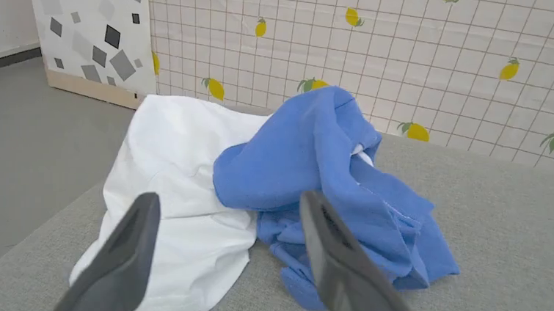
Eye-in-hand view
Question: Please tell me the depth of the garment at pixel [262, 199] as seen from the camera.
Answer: 0.274 m

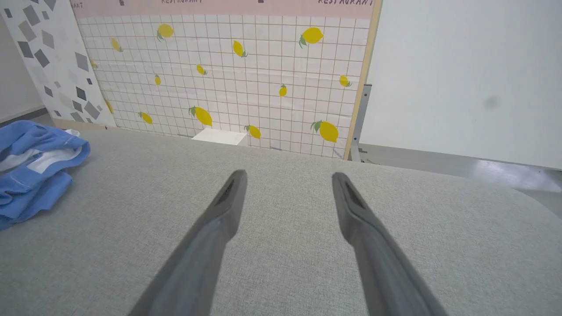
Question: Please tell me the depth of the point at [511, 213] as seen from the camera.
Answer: 0.323 m

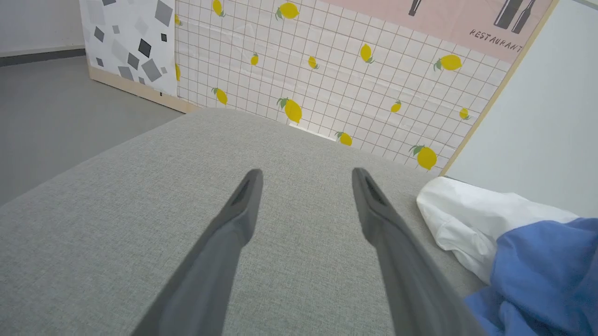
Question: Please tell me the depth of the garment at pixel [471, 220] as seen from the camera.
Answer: 0.266 m

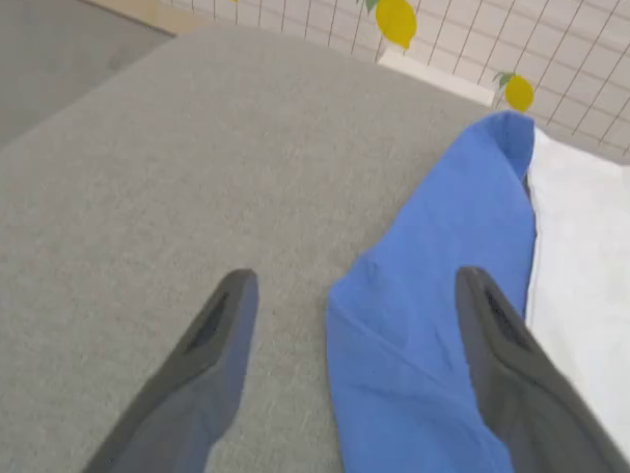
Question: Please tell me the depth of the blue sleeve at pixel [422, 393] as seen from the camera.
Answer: 0.229 m

